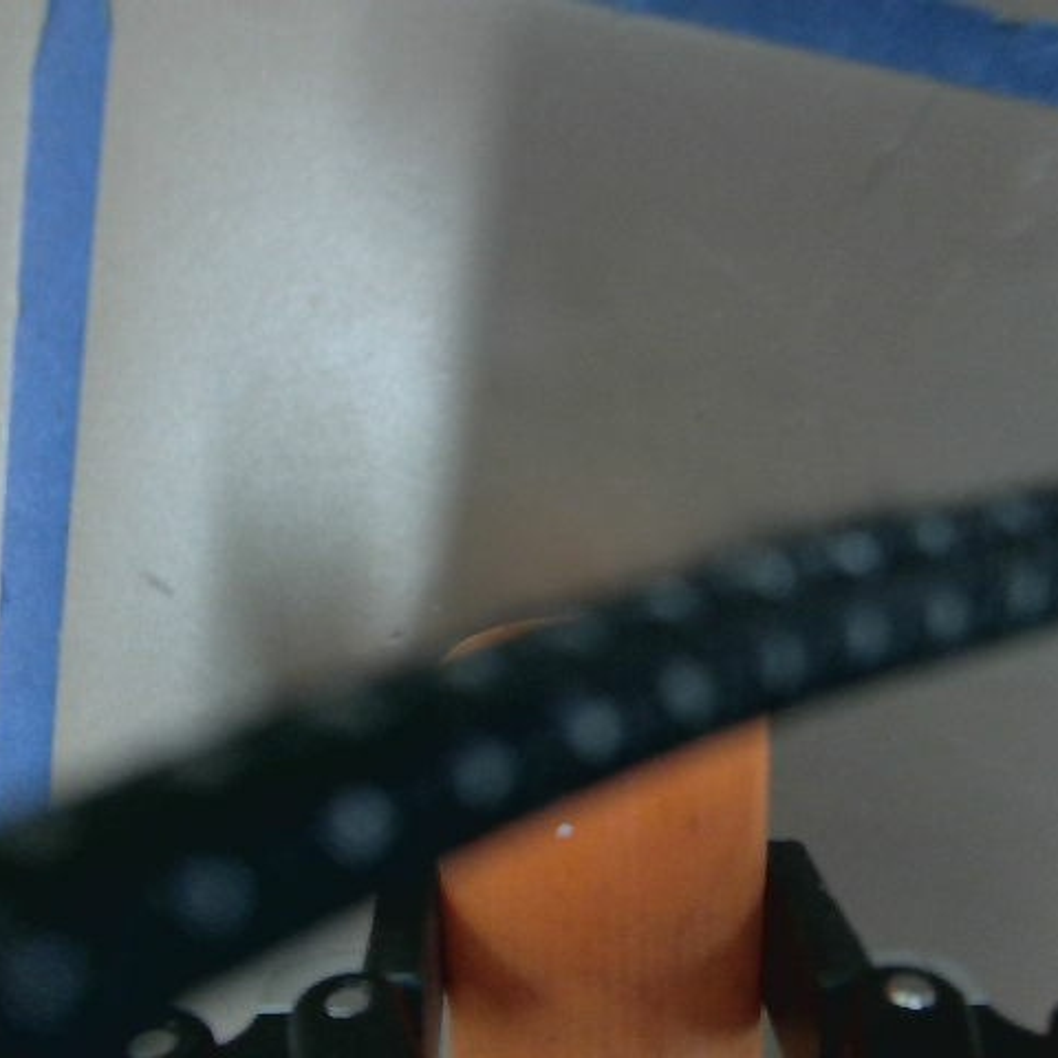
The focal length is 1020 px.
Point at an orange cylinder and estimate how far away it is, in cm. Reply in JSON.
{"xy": [605, 924], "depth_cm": 12.8}
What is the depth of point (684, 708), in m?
0.147
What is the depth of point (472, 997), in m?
0.132
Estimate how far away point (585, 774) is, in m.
0.143
